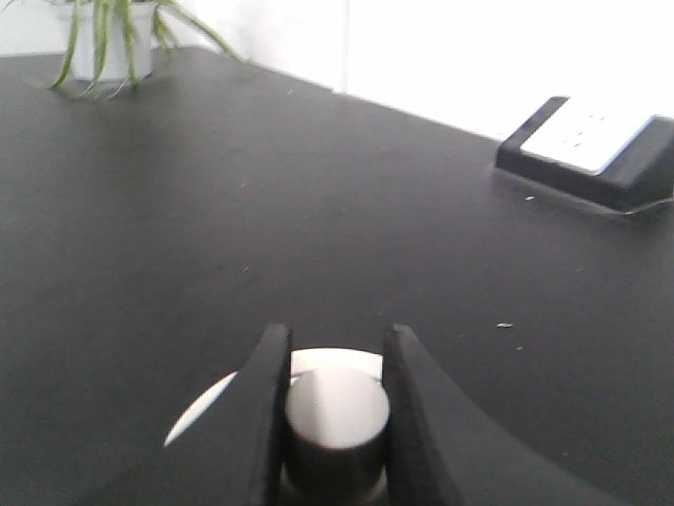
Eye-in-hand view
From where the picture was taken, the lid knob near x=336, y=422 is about 11 cm away.
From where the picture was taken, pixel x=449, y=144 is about 64 cm away.
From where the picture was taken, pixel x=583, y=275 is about 36 cm away.
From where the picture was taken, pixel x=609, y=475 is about 21 cm away.
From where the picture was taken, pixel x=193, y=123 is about 72 cm away.
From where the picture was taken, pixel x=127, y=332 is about 30 cm away.
